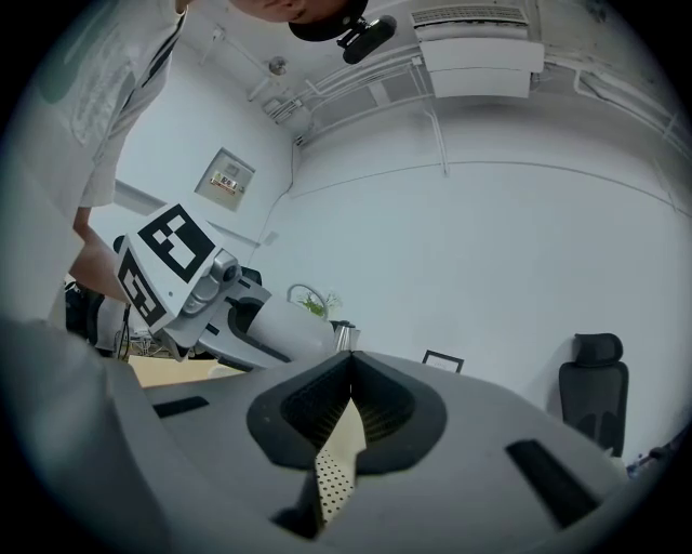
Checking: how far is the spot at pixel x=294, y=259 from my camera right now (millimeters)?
1526 mm.
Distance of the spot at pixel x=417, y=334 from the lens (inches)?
32.9 in.
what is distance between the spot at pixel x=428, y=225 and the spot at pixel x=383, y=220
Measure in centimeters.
32.2 cm.
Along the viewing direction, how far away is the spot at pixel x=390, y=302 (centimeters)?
96.2 cm.
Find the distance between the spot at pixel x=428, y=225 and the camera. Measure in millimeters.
948 mm.
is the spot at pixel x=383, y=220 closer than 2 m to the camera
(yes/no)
Yes.
